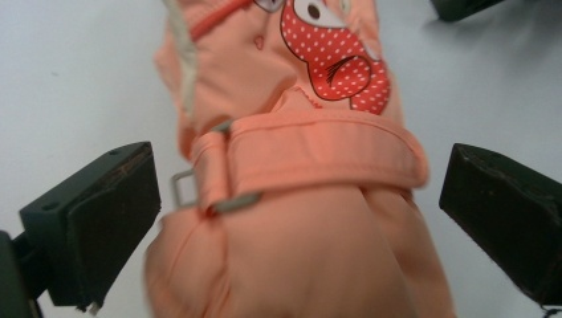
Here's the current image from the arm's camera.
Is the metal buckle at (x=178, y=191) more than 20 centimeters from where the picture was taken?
no
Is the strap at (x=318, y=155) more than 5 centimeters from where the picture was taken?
yes
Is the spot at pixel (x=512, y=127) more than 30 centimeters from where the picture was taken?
no
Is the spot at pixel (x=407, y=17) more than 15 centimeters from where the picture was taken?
yes
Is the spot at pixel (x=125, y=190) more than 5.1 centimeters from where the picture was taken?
yes
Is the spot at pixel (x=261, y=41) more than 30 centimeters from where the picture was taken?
no
